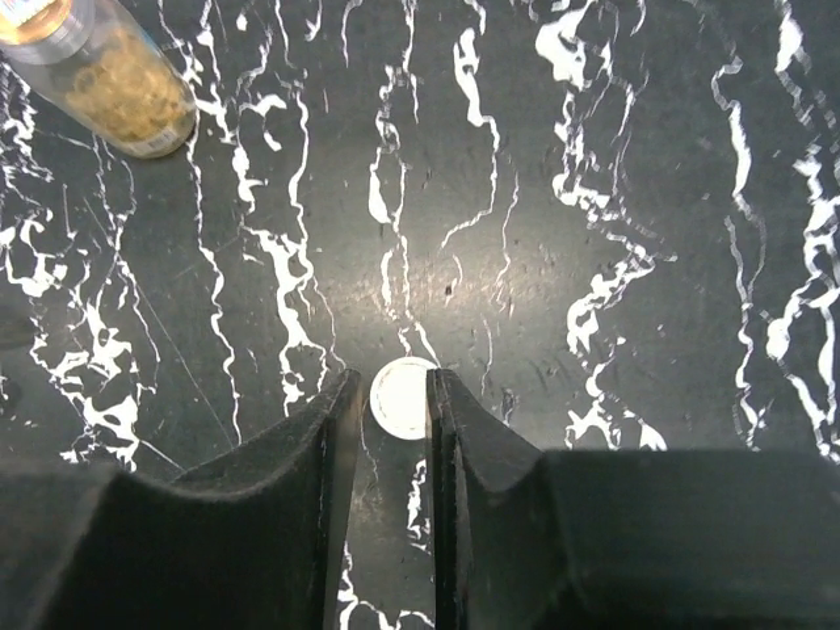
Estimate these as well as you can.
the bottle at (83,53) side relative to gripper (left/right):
left
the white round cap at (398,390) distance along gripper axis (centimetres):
6
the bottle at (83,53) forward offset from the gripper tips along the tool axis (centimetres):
12
